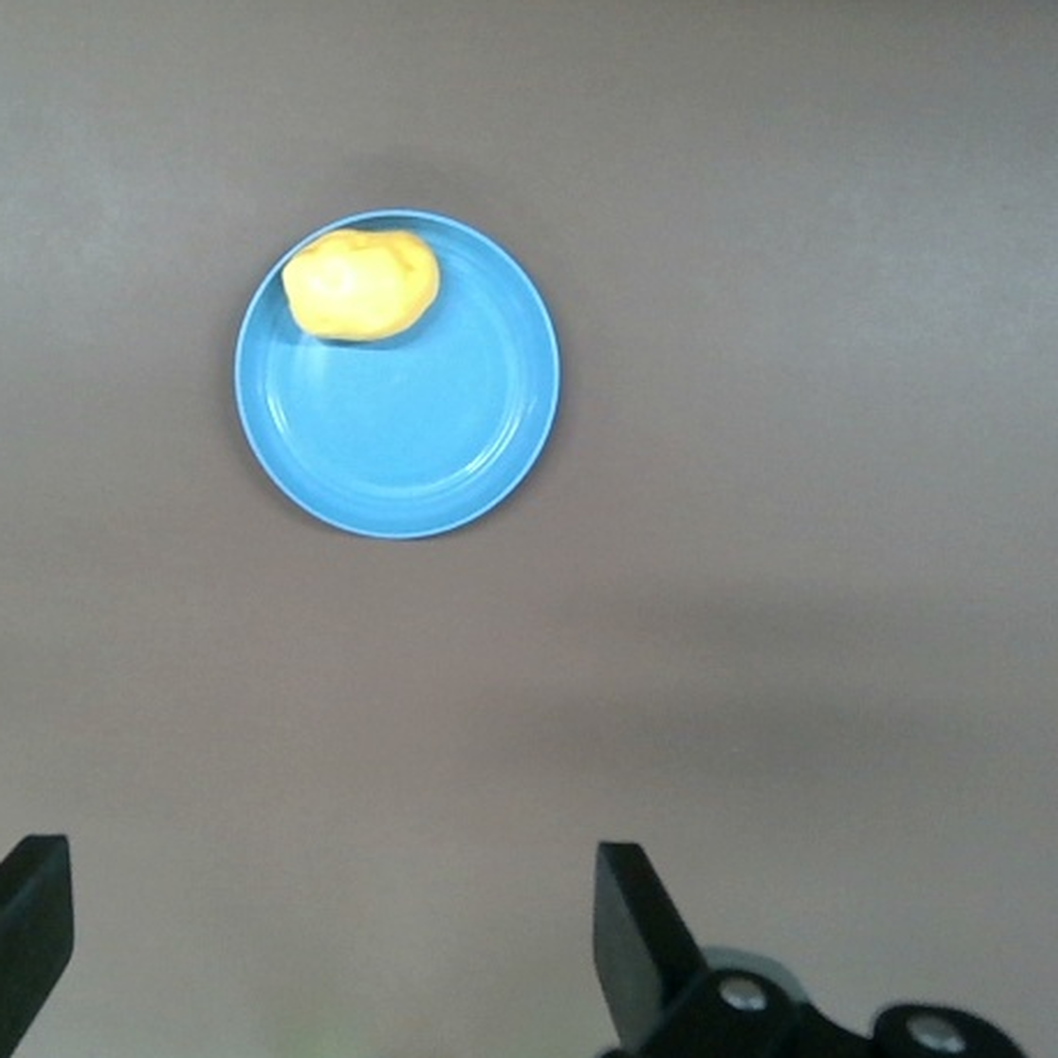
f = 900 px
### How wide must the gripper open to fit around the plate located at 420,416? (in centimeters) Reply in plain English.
Best guess: 20.1 centimeters.

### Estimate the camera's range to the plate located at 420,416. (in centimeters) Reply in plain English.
56.5 centimeters.

